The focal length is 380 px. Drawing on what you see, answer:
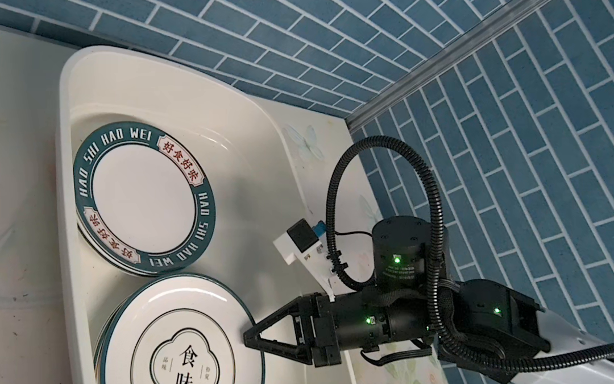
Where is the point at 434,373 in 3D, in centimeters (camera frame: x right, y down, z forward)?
(25.5, 35.4, 82.8)

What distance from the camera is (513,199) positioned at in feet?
2.83

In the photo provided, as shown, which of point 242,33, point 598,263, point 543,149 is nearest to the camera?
point 242,33

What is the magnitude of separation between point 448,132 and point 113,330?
0.82 metres

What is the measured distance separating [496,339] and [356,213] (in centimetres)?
49.3

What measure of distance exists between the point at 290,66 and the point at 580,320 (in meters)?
0.70

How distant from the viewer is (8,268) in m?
0.31

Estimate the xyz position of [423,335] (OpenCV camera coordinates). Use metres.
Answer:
(0.112, 0.134, 0.395)

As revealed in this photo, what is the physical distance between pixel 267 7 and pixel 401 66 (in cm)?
43.6

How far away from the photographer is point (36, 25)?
442 millimetres

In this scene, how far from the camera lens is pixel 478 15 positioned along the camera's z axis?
0.85m

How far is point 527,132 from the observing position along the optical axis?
85.3cm

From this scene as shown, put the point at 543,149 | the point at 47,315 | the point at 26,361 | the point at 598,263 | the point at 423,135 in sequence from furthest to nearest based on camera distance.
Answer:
1. the point at 423,135
2. the point at 543,149
3. the point at 598,263
4. the point at 47,315
5. the point at 26,361

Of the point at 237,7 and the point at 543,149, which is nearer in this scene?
the point at 237,7

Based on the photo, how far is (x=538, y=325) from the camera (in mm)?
390

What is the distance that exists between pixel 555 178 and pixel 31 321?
895 millimetres

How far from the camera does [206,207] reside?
486 millimetres

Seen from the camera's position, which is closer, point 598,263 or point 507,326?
point 507,326

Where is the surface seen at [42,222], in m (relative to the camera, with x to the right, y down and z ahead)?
(-0.269, 0.029, 0.350)

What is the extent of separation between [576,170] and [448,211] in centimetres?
23.5

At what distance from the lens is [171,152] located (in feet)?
1.58

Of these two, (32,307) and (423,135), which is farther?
(423,135)

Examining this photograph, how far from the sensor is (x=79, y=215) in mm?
352
